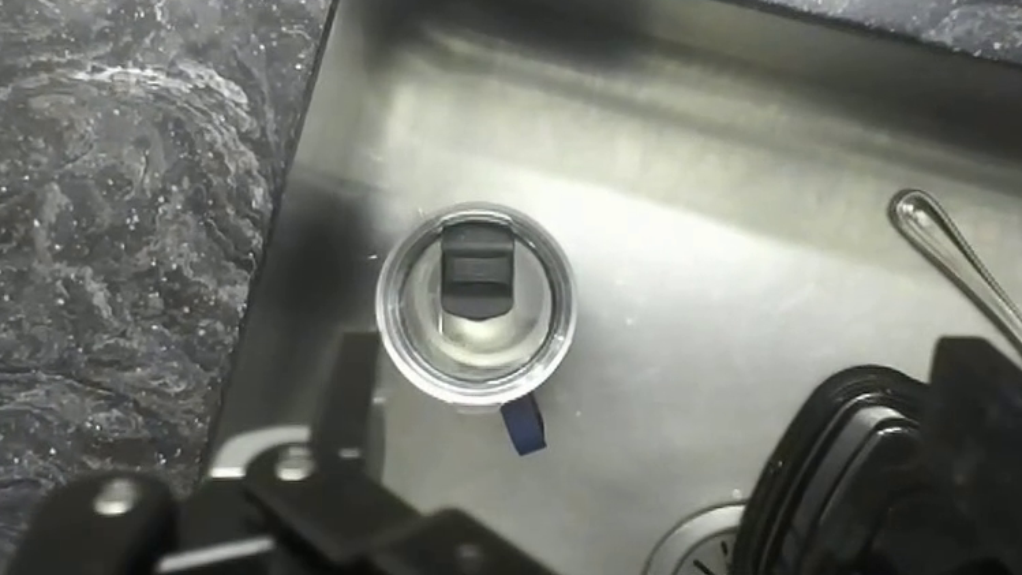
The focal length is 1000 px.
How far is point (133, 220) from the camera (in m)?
0.411
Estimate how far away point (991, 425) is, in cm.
14.1
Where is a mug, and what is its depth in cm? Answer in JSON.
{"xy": [478, 306], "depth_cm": 43.6}
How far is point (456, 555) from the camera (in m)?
0.092
